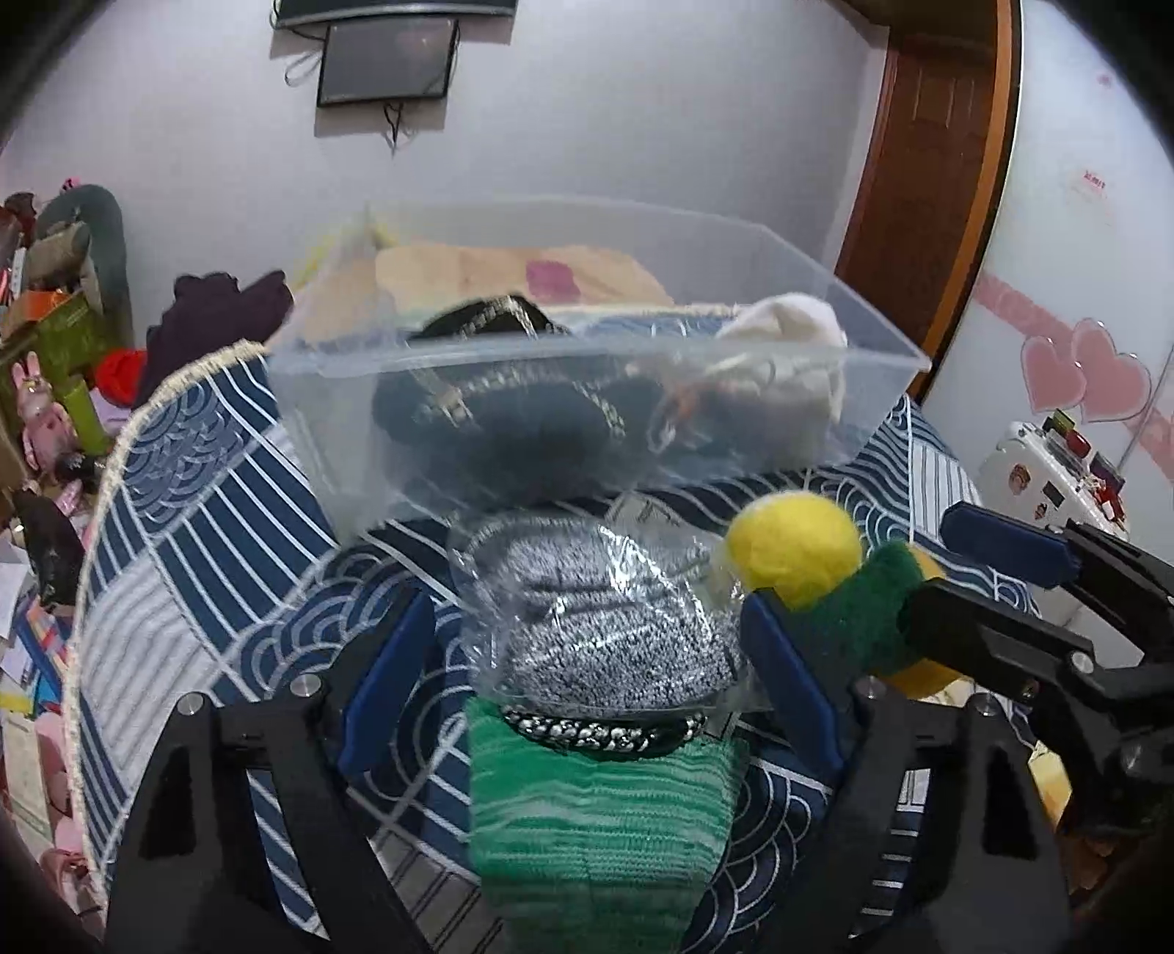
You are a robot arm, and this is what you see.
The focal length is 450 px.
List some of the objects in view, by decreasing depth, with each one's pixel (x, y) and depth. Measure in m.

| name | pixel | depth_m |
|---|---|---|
| white cloth | [795, 318] | 0.200 |
| black bag with chain | [488, 434] | 0.132 |
| yellow plush ball | [799, 545] | 0.127 |
| clear plastic bin | [380, 428] | 0.116 |
| gray knit item in plastic | [585, 616] | 0.115 |

